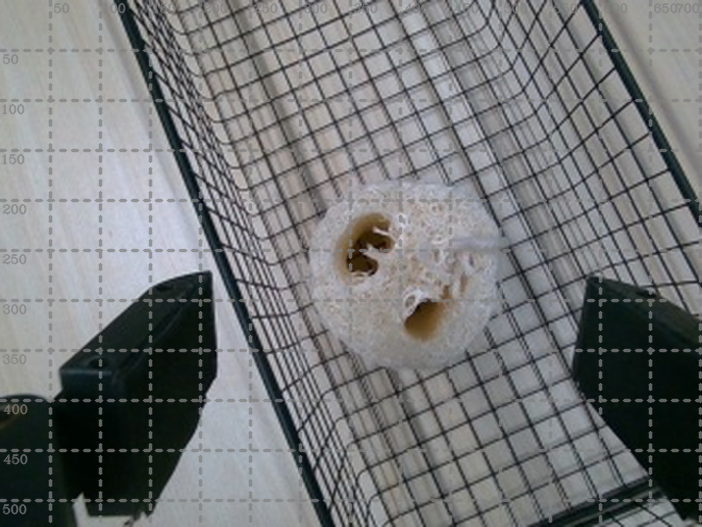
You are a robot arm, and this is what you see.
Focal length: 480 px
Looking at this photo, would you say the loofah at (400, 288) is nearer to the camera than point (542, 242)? Yes.
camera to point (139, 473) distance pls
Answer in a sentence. The distance between the lens and point (139, 473) is 68 mm.
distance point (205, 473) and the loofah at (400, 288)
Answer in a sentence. Measured point to point, point (205, 473) and the loofah at (400, 288) are 146 mm apart.
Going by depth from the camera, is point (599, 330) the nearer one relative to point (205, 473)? Yes.
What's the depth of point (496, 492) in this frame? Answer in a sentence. The z-distance from the camera to point (496, 492) is 217 mm.
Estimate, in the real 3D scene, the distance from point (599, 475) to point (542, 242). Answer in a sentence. Point (599, 475) and point (542, 242) are 108 mm apart.
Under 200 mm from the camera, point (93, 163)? No.
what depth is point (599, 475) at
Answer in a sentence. Measured from the camera, point (599, 475) is 214 mm away.
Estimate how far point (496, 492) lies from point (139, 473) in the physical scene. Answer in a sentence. Measured in 3D, the distance from point (139, 473) to point (496, 492) is 193 mm.
